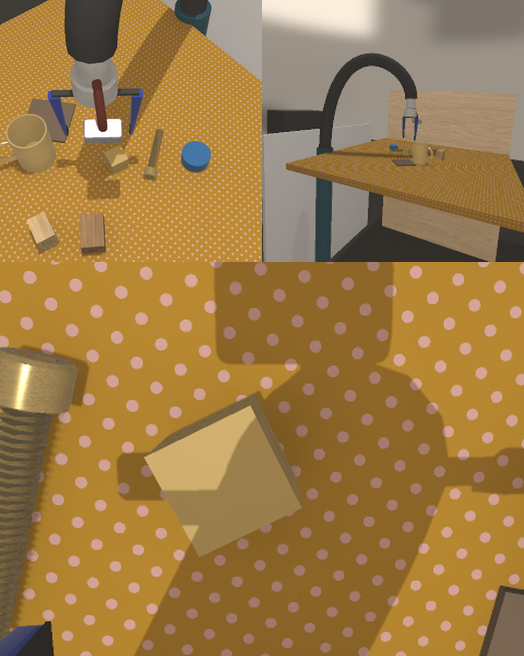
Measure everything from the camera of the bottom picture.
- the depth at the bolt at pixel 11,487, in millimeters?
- 170 mm.
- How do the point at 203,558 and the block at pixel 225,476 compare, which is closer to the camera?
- The block at pixel 225,476.
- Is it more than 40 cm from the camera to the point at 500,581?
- No.
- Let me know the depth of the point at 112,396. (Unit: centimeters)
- 18.1 cm.
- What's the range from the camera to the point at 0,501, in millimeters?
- 169 mm.
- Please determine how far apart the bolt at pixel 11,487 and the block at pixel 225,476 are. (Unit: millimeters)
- 74 mm.
